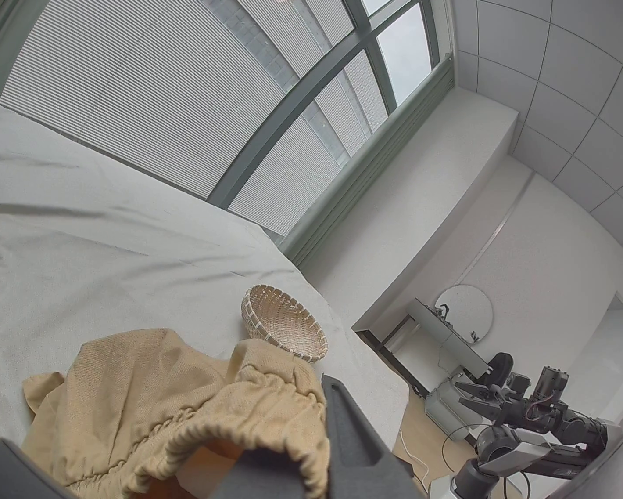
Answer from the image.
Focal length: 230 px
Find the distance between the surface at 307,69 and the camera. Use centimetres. ~129.6 centimetres
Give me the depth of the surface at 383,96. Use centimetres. ~174.8 centimetres
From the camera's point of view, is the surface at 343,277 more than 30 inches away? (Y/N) Y
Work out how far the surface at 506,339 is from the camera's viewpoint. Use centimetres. ~187.4 centimetres
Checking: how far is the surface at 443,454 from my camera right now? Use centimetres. ~129.0 centimetres
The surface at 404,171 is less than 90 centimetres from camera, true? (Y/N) N
